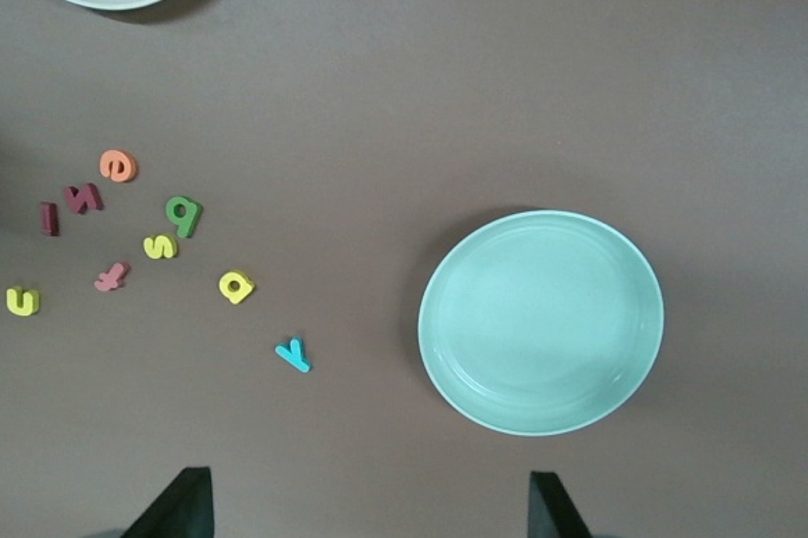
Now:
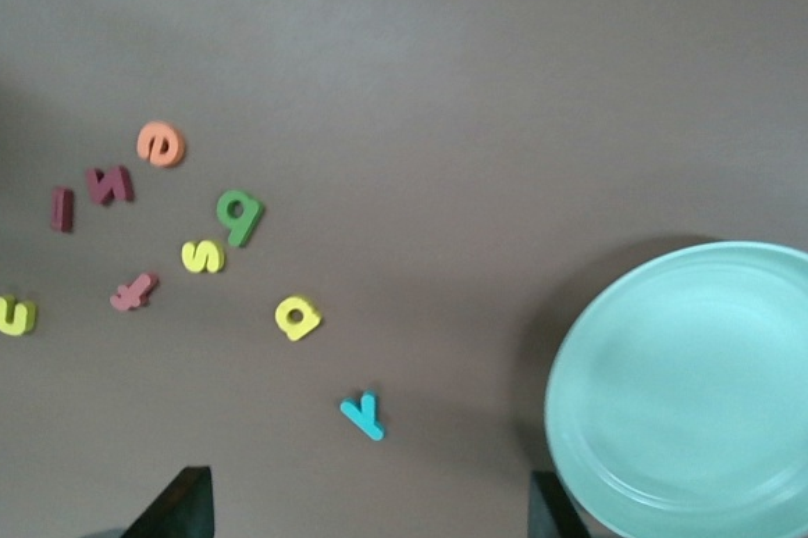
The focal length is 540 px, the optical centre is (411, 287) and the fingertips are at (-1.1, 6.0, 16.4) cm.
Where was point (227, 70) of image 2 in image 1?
[160, 106]
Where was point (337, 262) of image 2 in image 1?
[260, 243]
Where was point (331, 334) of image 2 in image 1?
[263, 296]
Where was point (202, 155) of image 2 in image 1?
[150, 171]
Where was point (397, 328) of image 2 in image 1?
[310, 289]
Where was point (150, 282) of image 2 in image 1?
[123, 269]
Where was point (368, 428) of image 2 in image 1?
[298, 364]
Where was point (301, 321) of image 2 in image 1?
[238, 289]
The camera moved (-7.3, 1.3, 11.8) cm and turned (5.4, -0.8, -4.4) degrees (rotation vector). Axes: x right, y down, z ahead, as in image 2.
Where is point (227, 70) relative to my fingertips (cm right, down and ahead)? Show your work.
In image 1: (160, 106)
Lens distortion: small
Corrected for the turn = (160, 106) rotated by (-5.4, 0.8, 4.4) degrees = (188, 144)
Parallax in y = 144 - 70 = 74 px
Pixels from centre = 144 - 287 = -143 px
Depth = (focal length × move down - pixels from centre × move ahead) / parallax = (540 × 1.3 - (-143) × 11.8) / 74 = (702 - (-1687.4)) / 74 = 2389.4 / 74 = 32.3 cm
Right of the camera ≈ -11.1 cm
Down from the camera ≈ -13.1 cm
Offset = (right, down, depth) - fingertips = (-11.1, -13.1, 32.3) - (-1.1, 6.0, 16.4) = (-10.0, -19.1, 15.9) cm
Between the fingers? no
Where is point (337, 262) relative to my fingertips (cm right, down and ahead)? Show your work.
In image 1: (260, 243)
Lens distortion: small
Corrected for the turn = (260, 243) rotated by (-5.4, 0.8, 4.4) degrees = (271, 283)
Parallax in x = 271 - 337 = -66 px
Pixels from centre = 271 - 411 = -140 px
Depth = (focal length × move right - pixels from centre × move ahead) / parallax = (540 × (-7.3) - (-140) × 11.8) / (-66) = (-3942 - (-1652)) / (-66) = -2290 / (-66) = 34.7 cm
Right of the camera = (x - centre x) × depth / focal length = (337 - 411) × 34.7 / 540 = -4.8 cm
Down from the camera = (y - centre y) × depth / focal length = (262 - 287) × 34.7 / 540 = -1.6 cm
Offset = (right, down, depth) - fingertips = (-4.8, -1.6, 34.7) - (-1.1, 6.0, 16.4) = (-3.7, -7.6, 18.3) cm
Between the fingers? no
